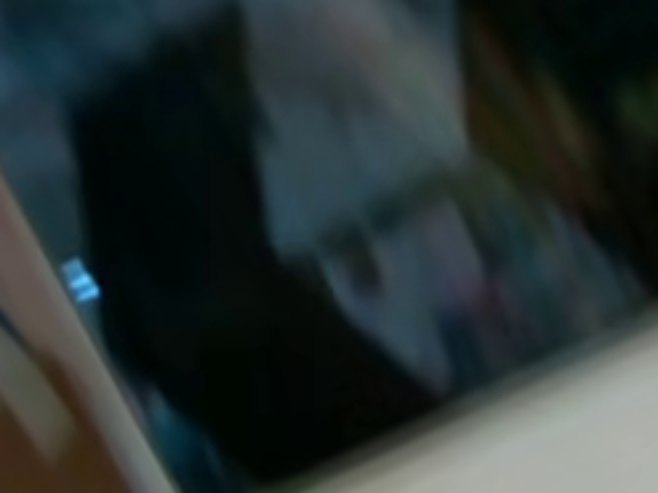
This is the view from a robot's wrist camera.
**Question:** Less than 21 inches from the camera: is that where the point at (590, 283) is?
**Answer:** no

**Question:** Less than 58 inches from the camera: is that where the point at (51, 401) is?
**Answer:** yes

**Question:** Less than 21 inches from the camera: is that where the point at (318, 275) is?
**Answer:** no

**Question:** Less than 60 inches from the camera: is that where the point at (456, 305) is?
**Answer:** yes

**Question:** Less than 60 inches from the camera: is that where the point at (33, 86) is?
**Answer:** yes

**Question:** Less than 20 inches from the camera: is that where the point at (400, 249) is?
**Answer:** no

